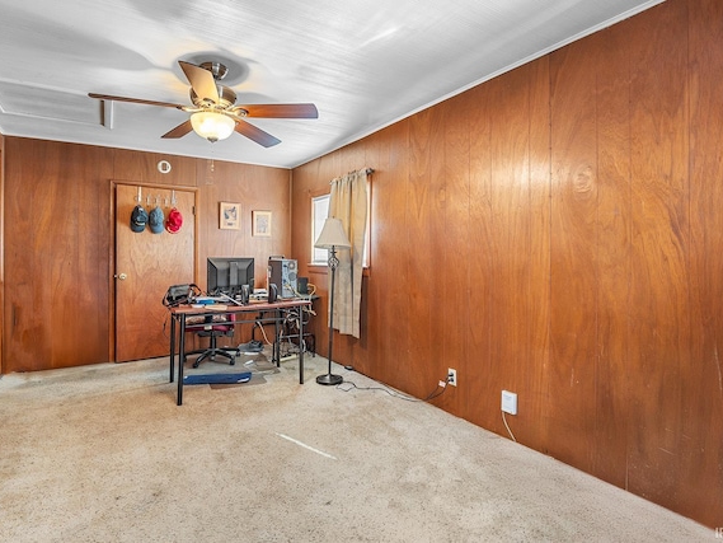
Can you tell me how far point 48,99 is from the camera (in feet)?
9.68

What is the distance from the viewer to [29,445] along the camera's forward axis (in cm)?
236

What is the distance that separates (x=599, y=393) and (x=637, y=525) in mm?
600

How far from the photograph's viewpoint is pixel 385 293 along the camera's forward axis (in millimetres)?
3592

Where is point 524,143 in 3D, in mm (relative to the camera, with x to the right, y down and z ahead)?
(1016, -804, 2444)

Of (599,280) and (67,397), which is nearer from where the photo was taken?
(599,280)

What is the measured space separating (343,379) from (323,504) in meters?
1.89

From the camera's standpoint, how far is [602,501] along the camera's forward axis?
1.92 meters

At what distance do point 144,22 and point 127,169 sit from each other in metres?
2.79

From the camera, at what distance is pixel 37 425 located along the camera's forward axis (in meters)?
2.65

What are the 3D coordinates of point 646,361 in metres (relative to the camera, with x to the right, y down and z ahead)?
(1.40, 0.44, 1.94)

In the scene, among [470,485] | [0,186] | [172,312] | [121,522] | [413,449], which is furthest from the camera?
[0,186]

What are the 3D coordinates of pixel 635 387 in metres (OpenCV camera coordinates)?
(1.38, 0.58, 1.98)

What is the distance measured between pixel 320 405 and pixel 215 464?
1055 mm

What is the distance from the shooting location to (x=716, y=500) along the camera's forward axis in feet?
5.69

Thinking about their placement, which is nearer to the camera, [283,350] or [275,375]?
[275,375]

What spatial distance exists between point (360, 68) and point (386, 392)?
8.44ft

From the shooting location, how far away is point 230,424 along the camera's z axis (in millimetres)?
2720

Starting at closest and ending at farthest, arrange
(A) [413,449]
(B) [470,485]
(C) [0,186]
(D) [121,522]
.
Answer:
1. (D) [121,522]
2. (B) [470,485]
3. (A) [413,449]
4. (C) [0,186]

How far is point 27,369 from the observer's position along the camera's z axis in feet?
12.7

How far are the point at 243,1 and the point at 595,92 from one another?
1.88m

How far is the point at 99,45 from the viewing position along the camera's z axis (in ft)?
7.13

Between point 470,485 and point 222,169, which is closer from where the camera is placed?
point 470,485
